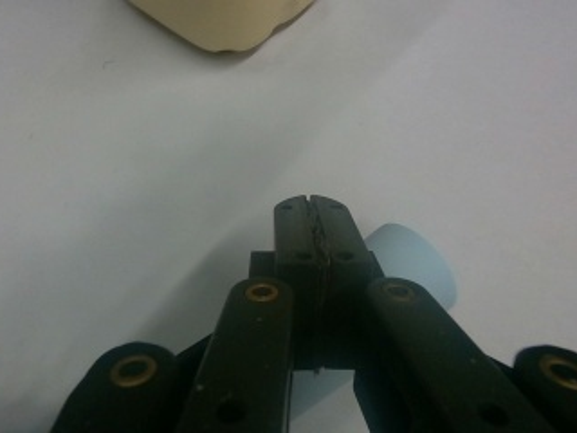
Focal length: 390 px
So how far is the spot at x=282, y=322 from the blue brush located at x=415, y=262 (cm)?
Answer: ~5.3 cm
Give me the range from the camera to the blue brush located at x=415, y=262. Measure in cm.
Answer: ~10.5 cm
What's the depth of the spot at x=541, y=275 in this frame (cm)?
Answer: ~14.5 cm
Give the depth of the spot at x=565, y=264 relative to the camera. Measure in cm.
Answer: ~14.8 cm
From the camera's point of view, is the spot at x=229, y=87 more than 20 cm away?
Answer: No
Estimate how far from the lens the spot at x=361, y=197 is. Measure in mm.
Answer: ~150 mm
